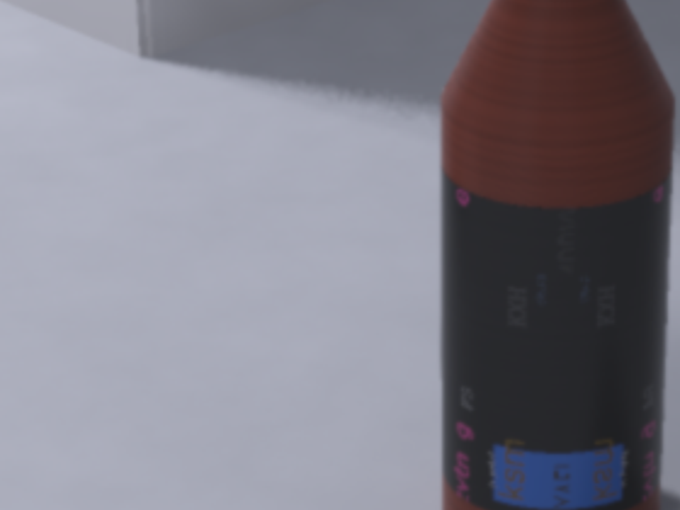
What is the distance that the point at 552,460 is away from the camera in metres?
0.680

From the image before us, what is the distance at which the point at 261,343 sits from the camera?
0.823 m

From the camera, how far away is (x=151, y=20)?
1.067 metres

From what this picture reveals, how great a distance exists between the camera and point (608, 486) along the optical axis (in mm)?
687

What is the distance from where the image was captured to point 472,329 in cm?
67.5

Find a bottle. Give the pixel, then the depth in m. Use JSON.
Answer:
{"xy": [554, 251], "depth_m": 0.653}
